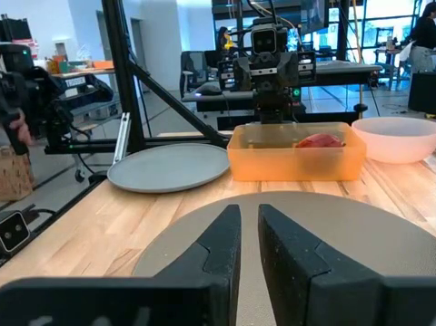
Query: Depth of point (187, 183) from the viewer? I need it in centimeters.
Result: 56.4 centimeters.
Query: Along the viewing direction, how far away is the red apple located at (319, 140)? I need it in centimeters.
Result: 57.5 centimeters.
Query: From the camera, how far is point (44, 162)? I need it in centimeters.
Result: 348.7 centimeters.
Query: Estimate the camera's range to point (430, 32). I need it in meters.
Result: 4.133 meters.
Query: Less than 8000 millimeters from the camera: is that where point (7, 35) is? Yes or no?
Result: Yes.
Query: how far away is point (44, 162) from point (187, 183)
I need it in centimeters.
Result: 352.7 centimeters.
